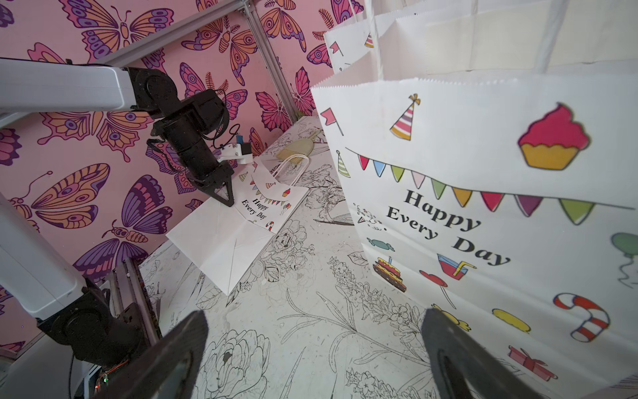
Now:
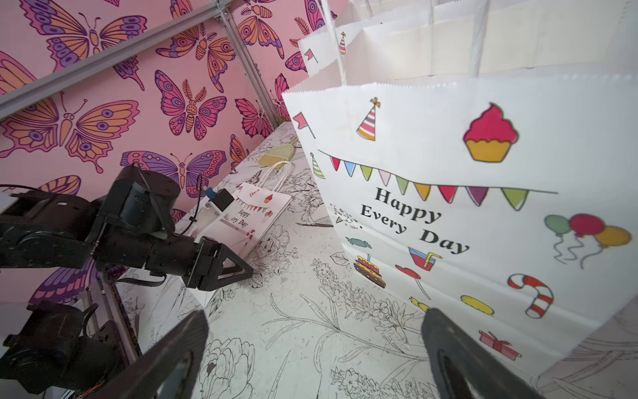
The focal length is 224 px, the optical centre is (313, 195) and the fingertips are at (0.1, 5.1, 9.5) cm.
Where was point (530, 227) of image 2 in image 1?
[591, 244]
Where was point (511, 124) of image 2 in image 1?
[582, 128]
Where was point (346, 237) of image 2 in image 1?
[367, 237]
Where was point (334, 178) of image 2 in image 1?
[361, 177]
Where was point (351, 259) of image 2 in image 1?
[370, 260]
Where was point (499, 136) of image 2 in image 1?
[564, 141]
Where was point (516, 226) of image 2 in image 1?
[573, 241]
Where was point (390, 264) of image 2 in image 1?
[414, 269]
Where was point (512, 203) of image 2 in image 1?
[571, 216]
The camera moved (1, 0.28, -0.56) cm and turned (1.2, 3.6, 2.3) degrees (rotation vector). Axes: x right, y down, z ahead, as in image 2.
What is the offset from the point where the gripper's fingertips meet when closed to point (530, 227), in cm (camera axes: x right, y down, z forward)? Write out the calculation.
Same point in image 1: (591, 244)
Lens distortion: small
With the camera's turn undone = (591, 244) rotated by (-1.2, -3.6, -2.3) degrees = (560, 235)
Shift in x = 560 - 530 = 30 px
Pixels from centre = 560 - 313 = 247 px
Depth = (focal length * move right - pixels from centre * move ahead) / shift = (224 * 1 - 247 * (-0.56)) / 30 = (224 - (-138.32)) / 30 = 362.32 / 30 = 12.1 cm
Right of the camera ≈ 11.8 cm
Down from the camera ≈ 1.6 cm
From the fingertips = (right, down, depth) - fingertips = (11.8, 1.6, 12.1) - (0.1, 5.1, 9.5) = (11.7, -3.5, 2.6) cm
If I closed now, would that point be between the fingertips? no
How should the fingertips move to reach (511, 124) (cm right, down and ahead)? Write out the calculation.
Same point in image 1: (582, 128)
Lens distortion: small
With the camera's turn undone = (582, 128) rotated by (-1.2, -3.6, -2.3) degrees = (546, 128)
Shift in x = 546 - 511 = 35 px
Pixels from centre = 546 - 313 = 233 px
Depth = (focal length * move right - pixels from centre * move ahead) / shift = (224 * 1 - 233 * (-0.56)) / 35 = (224 - (-130.48)) / 35 = 354.48 / 35 = 10.1 cm
Right of the camera ≈ 9.0 cm
Down from the camera ≈ -3.0 cm
From the fingertips = (right, down, depth) - fingertips = (9.0, -3.0, 10.1) - (0.1, 5.1, 9.5) = (8.9, -8.1, 0.6) cm
If I closed now, would that point be between the fingertips? no
